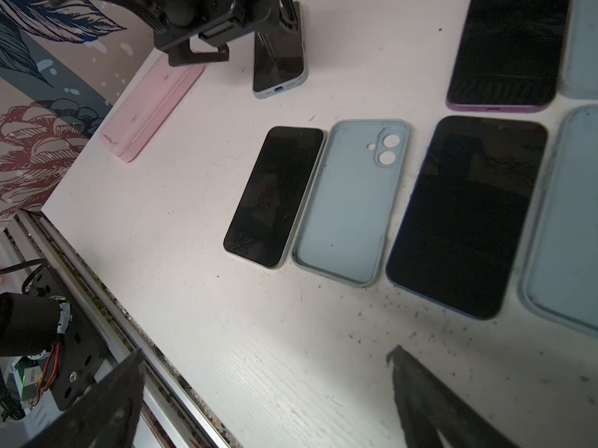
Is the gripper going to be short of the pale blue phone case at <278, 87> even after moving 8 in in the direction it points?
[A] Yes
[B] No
A
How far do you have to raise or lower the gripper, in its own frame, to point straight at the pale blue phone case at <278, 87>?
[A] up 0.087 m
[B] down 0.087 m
A
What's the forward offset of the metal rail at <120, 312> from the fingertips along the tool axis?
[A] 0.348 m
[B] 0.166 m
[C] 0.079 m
B
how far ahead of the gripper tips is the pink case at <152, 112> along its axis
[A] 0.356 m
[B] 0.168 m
A
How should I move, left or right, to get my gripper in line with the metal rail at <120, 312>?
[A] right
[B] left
B
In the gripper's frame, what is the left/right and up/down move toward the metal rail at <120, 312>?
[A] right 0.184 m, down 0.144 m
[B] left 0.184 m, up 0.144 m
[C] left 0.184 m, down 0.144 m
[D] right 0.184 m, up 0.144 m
C
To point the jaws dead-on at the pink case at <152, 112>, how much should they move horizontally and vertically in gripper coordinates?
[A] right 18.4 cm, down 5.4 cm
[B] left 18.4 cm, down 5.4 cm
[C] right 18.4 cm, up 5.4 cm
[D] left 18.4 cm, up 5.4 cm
D
